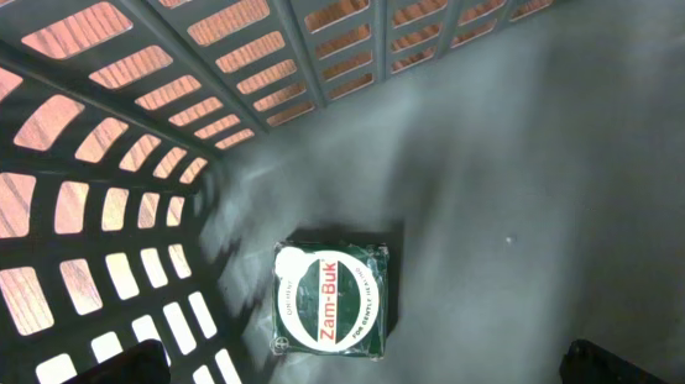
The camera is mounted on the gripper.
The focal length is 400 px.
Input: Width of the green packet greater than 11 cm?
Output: No
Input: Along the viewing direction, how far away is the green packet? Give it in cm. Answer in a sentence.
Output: Measured from the camera, the green packet is 22.1 cm away.
